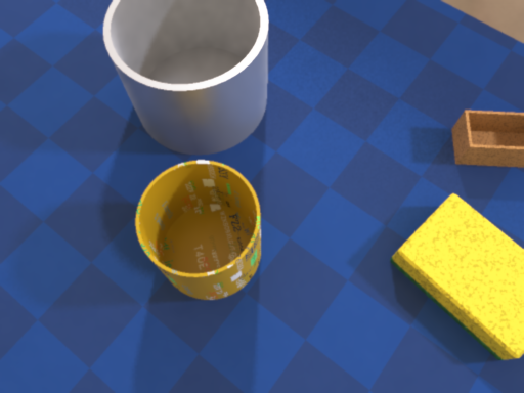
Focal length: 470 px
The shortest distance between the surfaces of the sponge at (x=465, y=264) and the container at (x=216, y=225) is 0.098 m.
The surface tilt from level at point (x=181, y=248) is 0 deg.
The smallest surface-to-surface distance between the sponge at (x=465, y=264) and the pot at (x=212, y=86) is 0.152 m.
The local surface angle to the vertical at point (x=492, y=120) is 0 deg.
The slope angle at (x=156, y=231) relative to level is 90 deg.
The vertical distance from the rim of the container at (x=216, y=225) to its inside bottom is 0.072 m.
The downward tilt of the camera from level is 67 deg.
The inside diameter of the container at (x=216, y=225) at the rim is 0.073 m.
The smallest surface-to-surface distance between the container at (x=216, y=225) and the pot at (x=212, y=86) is 0.043 m.
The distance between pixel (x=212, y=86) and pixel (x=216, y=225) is 0.110 m.
